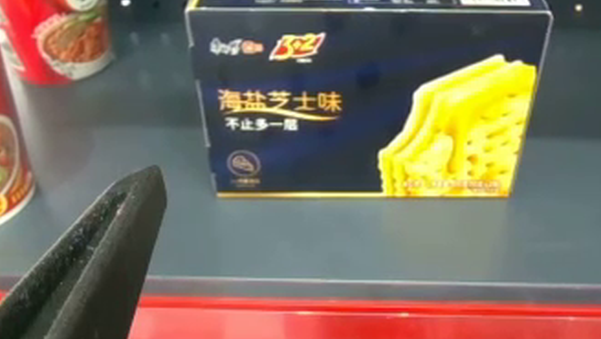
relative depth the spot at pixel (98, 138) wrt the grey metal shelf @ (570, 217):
8.4 cm
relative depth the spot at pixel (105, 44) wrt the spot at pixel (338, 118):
16.1 cm
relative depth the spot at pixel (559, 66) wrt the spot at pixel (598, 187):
11.4 cm
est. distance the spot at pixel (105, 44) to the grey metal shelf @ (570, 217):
33.9 cm
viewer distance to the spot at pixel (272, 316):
26.9 cm
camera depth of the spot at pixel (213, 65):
28.4 cm
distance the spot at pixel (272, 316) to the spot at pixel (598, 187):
18.8 cm
